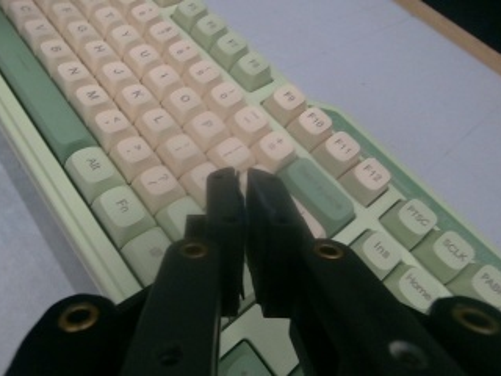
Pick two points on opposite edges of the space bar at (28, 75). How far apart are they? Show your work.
Physical span ≈ 1.7 cm
Edges: (11, 87), (41, 67)
Apparent span = √((41 − 11)² + (87 − 67)²) = 36 px
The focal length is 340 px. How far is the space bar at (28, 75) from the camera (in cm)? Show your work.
Depth = focal length × physical span ÷ apparent span = 340 × 1.7 ÷ 36 = 16.1 cm
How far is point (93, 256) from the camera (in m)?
0.131
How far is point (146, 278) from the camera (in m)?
0.124
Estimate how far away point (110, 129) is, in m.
0.152
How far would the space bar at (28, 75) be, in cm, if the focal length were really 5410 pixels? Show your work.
Depth = focal length × physical span ÷ apparent span = 5410 × 1.7 ÷ 36 = 255.5 cm
